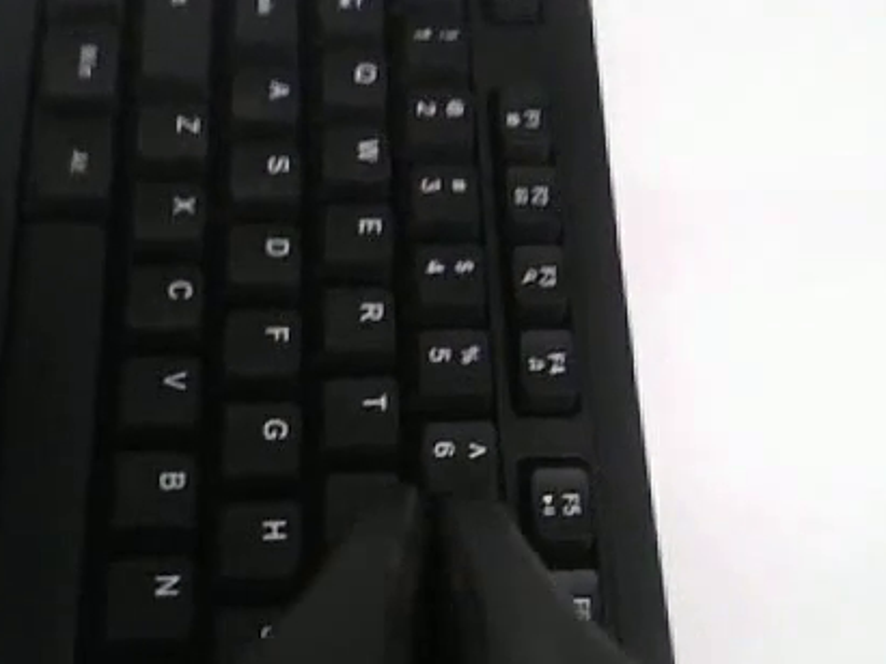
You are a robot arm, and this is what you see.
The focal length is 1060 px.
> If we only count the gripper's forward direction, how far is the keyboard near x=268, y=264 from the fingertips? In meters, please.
I'd say 0.10 m.
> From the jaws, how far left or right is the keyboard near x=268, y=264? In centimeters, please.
Roughly 3 cm left for the keyboard near x=268, y=264.
